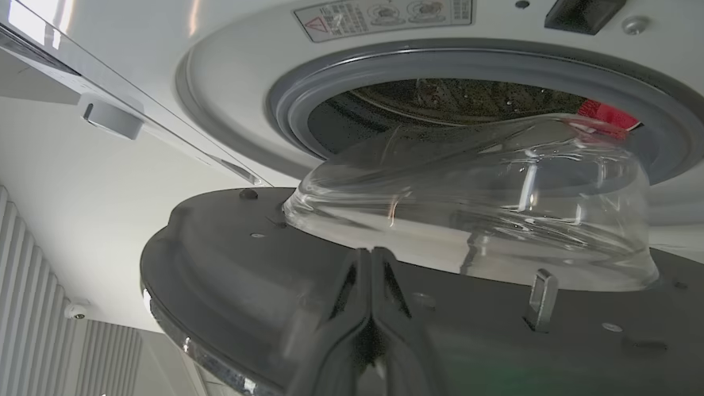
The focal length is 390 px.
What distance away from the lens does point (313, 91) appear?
21.2 centimetres

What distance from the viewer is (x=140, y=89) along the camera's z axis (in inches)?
8.81

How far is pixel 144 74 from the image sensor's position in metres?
0.20

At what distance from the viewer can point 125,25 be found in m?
0.16

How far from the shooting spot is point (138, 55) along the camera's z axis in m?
0.18

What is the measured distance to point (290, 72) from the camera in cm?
20.4

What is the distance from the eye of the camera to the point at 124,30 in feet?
0.54

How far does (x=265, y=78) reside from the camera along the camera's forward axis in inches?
8.50

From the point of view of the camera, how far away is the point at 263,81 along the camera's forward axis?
22.0 cm
